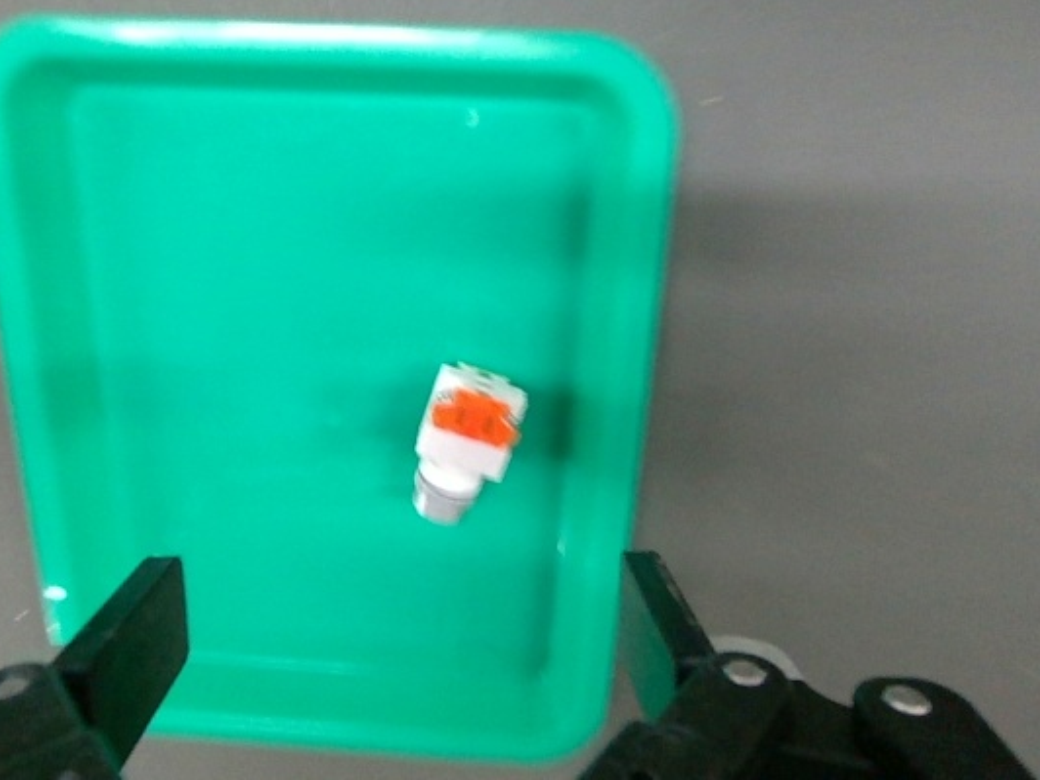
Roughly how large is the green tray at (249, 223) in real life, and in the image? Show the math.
Actual span ~ 26.5 cm
Opposite edges: (7, 368), (645, 403)
Span in the image = sqrt((645 - 7)**2 + (403 - 368)**2) = 639 px
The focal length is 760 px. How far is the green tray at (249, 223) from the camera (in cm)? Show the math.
Distance from the camera = focal length * actual span / span in the image = 760 * 26.5 / 639 = 31.5 cm
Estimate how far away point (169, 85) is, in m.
0.306
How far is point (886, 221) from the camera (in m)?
0.306
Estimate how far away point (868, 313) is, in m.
0.318
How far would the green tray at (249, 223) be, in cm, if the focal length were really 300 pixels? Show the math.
Distance from the camera = focal length * actual span / span in the image = 300 * 26.5 / 639 = 12.4 cm
